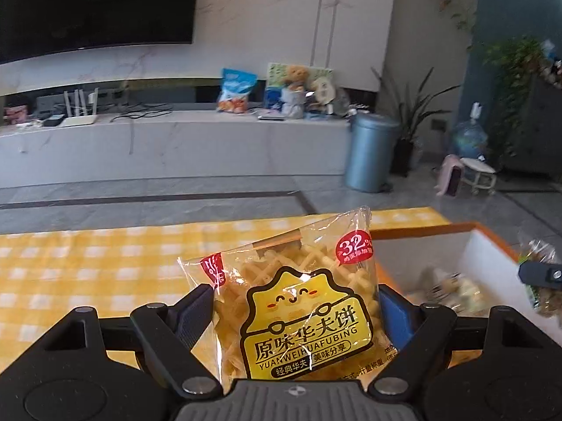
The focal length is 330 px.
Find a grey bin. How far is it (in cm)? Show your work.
Pixel: (369, 152)
Endpoints: (363, 192), (378, 113)
Size in the image = √((378 - 363)² + (192 - 113)²) = 80 px
True size ≈ 41.9 cm
Depth = focal length × true size / size in the image = 330 × 41.9 / 80 = 172.8 cm
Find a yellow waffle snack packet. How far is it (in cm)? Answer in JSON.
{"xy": [303, 314], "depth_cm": 12.3}
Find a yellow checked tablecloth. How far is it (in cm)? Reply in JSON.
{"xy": [53, 284], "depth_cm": 34.9}
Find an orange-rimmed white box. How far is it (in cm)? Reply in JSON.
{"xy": [483, 253], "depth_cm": 39.5}
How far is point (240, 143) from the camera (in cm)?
159.1
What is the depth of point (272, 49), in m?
1.63
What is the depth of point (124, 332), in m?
0.09
